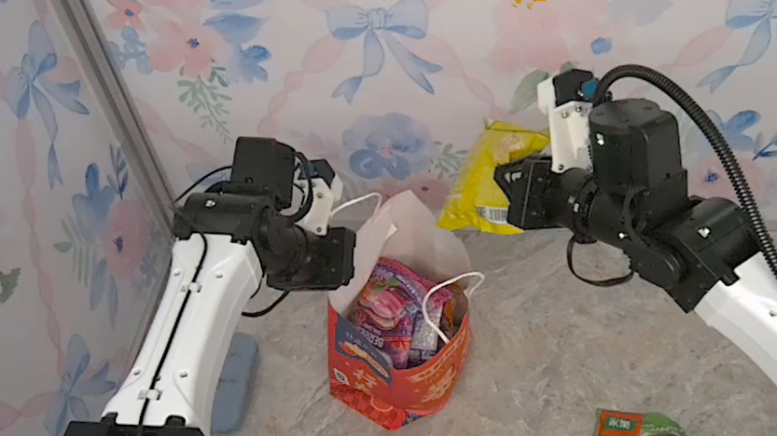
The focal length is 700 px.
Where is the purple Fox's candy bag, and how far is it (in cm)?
(404, 312), 85.2 cm
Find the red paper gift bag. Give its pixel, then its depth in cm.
(399, 334), 84.4 cm
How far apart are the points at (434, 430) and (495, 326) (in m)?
0.203
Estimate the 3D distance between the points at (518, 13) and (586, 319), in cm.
46.8
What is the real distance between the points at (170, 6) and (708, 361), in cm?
92.2
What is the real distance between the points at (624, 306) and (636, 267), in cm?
57.0
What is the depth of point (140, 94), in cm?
105.7
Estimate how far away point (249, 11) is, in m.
0.972
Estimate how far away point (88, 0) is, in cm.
94.4
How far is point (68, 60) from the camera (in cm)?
95.8
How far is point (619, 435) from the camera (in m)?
0.963
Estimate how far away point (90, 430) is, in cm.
46.9
